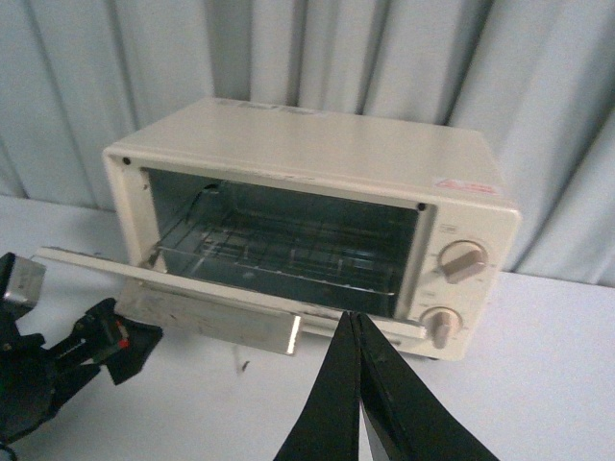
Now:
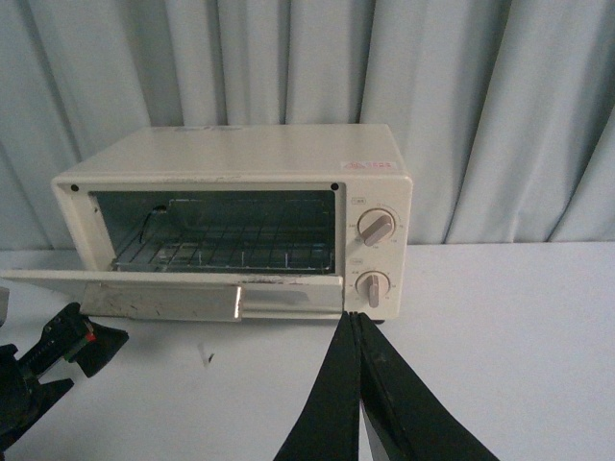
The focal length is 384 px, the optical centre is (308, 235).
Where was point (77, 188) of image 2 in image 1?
[129, 162]
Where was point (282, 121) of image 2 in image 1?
[360, 111]
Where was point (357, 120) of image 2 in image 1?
[447, 121]
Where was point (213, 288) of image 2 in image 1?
[267, 312]
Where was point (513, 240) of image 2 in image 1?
[596, 282]
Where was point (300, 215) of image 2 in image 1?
[360, 218]
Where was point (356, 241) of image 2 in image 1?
[434, 272]
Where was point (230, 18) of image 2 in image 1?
out of view
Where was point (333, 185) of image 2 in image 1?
[420, 205]
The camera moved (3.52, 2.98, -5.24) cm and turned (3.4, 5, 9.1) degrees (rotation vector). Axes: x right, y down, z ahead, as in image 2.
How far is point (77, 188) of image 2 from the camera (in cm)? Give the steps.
Match in image 1: (129, 162)
Lens distortion: small
Corrected for the turn = (129, 162) rotated by (-3.4, -5, -9.1) degrees = (80, 215)
Parallax in y = 215 - 188 = 27 px
Pixels from centre = 215 - 235 = -20 px
Depth = (focal length · move down - pixels from centre · move ahead) / parallax = (384 · 2.98 - (-20) · (-5.24)) / 27 = (1144.32 - 104.8) / 27 = 1039.52 / 27 = 38.5 cm
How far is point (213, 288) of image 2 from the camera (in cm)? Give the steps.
Match in image 1: (267, 312)
Lens distortion: small
Corrected for the turn = (267, 312) rotated by (-3.4, -5, -9.1) degrees = (247, 345)
Parallax in y = 345 - 288 = 57 px
Pixels from centre = 345 - 235 = 110 px
Depth = (focal length · move down - pixels from centre · move ahead) / parallax = (384 · 2.98 - 110 · (-5.24)) / 57 = (1144.32 - (-576.4)) / 57 = 1720.72 / 57 = 30.2 cm
